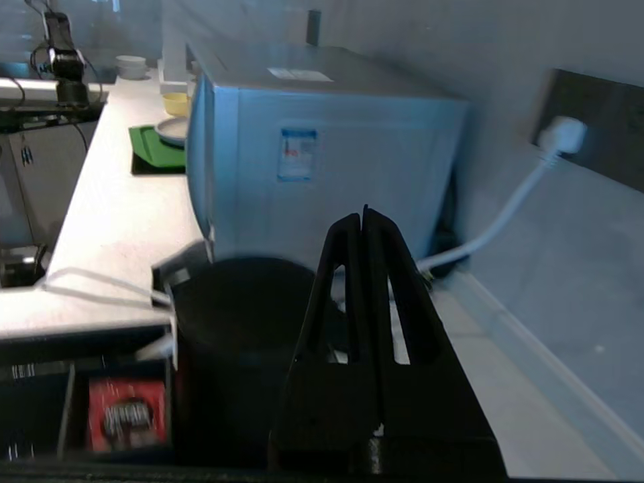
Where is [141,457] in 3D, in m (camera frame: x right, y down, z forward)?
(-0.139, 0.166, 0.330)

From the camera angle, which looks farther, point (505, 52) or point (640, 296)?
point (505, 52)

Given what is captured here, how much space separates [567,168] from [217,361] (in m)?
0.432

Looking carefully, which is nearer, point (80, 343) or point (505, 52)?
point (80, 343)

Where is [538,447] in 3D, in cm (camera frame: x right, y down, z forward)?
(22.5, 21.4, 44.3)

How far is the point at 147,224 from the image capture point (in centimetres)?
75.0

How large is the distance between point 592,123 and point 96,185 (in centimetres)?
84.2

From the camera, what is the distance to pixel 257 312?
301 mm

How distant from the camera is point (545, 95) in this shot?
1.660 ft

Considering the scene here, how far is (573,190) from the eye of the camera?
478 millimetres

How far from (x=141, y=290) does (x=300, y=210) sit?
244 millimetres

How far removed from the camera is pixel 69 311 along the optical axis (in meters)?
0.541

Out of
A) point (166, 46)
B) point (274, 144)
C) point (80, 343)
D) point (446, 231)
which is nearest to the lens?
point (80, 343)

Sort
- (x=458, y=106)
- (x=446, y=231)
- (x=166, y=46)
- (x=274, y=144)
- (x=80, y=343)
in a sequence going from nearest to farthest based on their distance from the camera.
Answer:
(x=80, y=343) < (x=274, y=144) < (x=458, y=106) < (x=446, y=231) < (x=166, y=46)

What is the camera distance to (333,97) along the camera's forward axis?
0.512 meters

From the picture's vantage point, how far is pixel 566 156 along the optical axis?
482mm

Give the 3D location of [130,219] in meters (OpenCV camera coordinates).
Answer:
(-0.336, -0.039, 0.758)

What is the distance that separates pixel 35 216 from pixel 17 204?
0.072 m

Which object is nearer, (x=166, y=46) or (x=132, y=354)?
(x=132, y=354)

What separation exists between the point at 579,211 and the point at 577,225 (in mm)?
15

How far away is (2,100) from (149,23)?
26.13 inches

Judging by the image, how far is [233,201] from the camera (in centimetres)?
53.0

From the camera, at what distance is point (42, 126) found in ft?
4.138
